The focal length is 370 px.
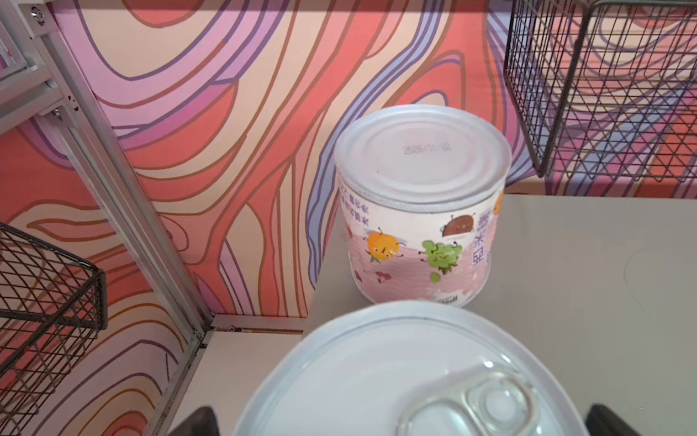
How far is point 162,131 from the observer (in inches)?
18.15

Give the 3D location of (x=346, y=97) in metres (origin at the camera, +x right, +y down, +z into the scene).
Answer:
(0.001, -0.120, 0.401)

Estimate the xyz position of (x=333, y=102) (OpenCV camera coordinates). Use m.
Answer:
(-0.013, -0.117, 0.407)

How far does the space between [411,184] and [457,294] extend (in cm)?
5.5

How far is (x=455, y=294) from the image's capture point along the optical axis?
162 millimetres

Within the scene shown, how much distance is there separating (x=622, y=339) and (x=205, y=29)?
412 millimetres

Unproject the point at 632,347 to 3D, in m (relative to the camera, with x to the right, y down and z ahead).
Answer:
(0.122, 0.052, 0.143)

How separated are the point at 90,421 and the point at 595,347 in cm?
56.0

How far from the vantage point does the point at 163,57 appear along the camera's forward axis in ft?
1.33

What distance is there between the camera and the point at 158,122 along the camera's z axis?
0.46 metres

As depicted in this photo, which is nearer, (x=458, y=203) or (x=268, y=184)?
(x=458, y=203)

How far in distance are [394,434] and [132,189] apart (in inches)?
20.09

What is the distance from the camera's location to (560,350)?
0.15 metres

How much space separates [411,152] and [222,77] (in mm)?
317

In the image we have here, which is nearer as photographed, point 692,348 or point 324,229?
point 692,348

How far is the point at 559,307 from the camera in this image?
16.2 cm

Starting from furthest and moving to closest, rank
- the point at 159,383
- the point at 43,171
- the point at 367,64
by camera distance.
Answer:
the point at 159,383 > the point at 43,171 > the point at 367,64

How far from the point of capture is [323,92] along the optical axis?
0.40m

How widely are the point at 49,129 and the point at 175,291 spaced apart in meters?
0.26

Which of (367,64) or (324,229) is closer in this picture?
(367,64)

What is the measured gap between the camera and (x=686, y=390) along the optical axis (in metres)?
0.13

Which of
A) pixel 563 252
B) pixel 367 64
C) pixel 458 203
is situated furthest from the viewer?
pixel 367 64

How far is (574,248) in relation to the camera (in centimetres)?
18.7
